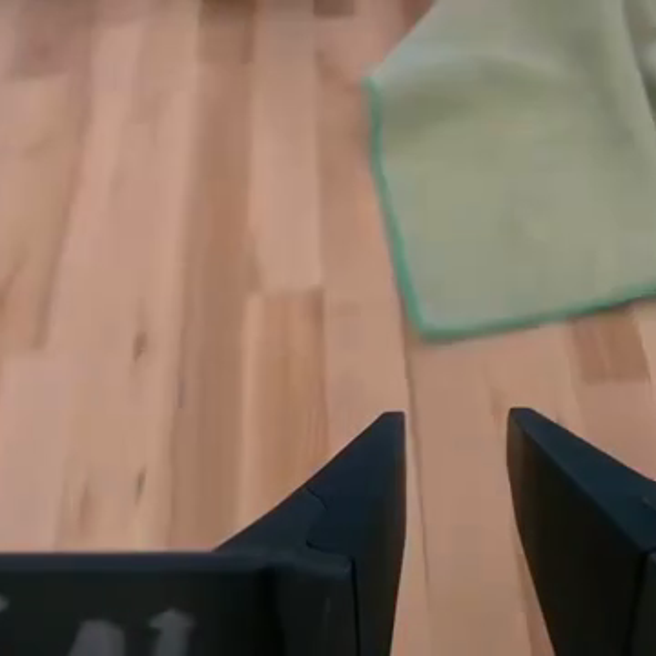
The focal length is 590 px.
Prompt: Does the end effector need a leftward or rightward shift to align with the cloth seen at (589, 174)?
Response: Right, as far as I can tell.

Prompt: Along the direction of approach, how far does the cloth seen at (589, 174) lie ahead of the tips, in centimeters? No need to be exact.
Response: 30 centimeters along the approach axis.

